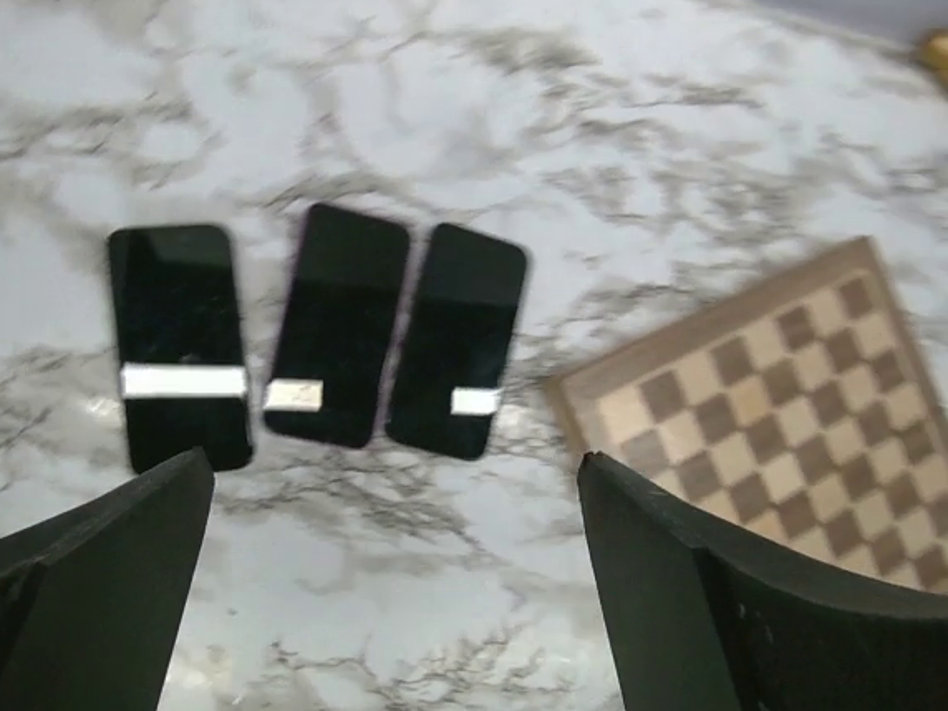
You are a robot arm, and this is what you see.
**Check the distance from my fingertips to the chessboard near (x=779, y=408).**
40.0 cm

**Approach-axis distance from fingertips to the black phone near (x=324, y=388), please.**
17.3 cm

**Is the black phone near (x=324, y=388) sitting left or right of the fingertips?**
left

